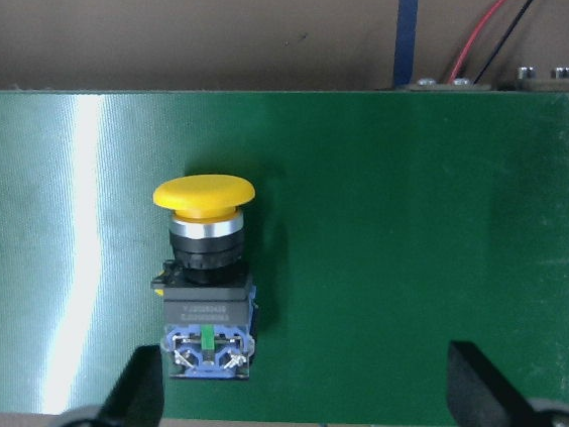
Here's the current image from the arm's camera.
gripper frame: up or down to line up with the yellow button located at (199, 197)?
Up
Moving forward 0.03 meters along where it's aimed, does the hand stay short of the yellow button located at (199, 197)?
No
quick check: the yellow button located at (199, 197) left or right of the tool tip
Left
